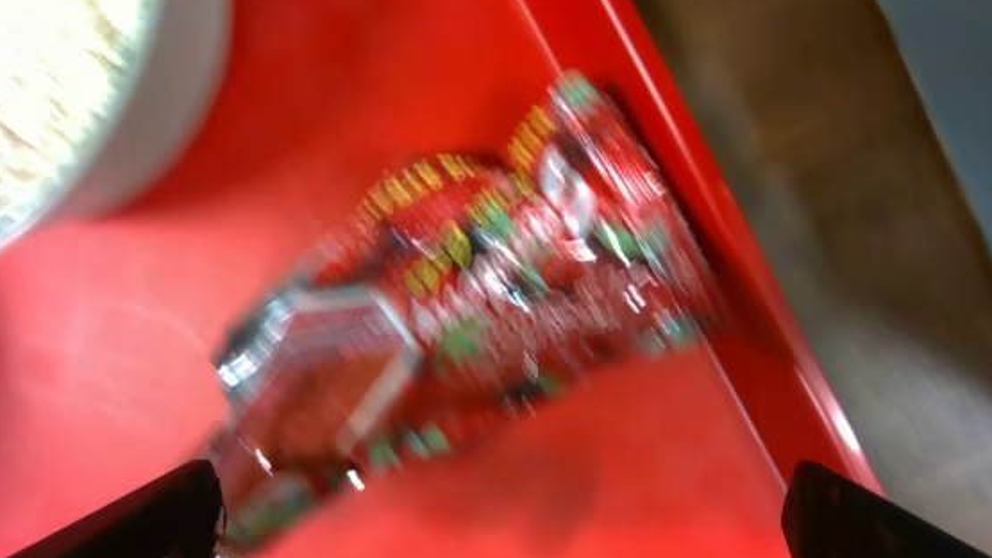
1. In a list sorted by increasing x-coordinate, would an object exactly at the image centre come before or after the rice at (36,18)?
after
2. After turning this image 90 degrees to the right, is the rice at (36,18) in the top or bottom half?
top
